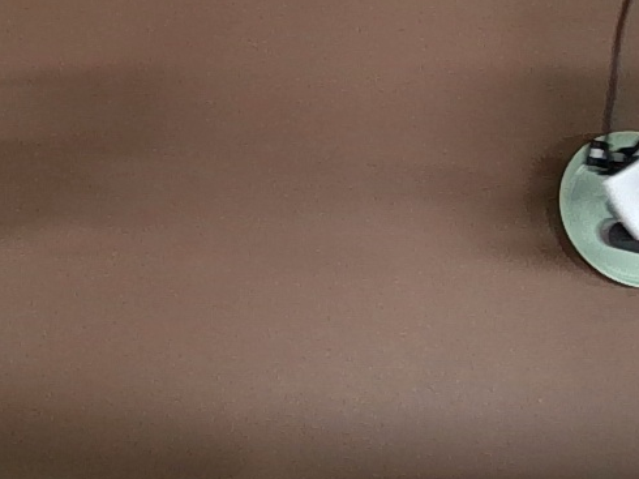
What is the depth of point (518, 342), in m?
1.016
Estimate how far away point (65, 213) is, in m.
1.069
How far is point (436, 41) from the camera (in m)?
1.143
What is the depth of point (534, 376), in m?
1.006
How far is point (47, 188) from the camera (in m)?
1.078
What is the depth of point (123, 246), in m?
1.058
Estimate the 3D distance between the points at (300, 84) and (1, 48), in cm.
40.3
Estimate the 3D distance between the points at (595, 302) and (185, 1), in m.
0.646
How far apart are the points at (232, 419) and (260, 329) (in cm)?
10.8
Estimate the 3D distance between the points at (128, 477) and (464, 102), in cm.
62.0
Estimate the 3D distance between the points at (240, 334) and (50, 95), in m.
0.395
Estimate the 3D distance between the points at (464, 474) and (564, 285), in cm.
25.6
